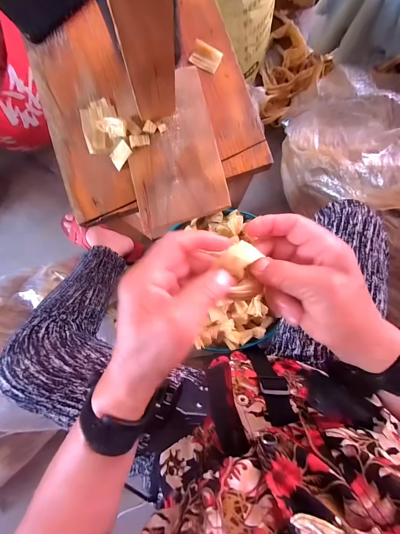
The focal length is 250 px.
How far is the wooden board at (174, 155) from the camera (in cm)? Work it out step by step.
Edges: (179, 67), (216, 212)
True size ≈ 16.9 cm
Size in the image = √((216 - 179)² + (212 - 67)²) = 150 px
Distance = focal length × true size / size in the image = 250 × 16.9 / 150 = 28.2 cm
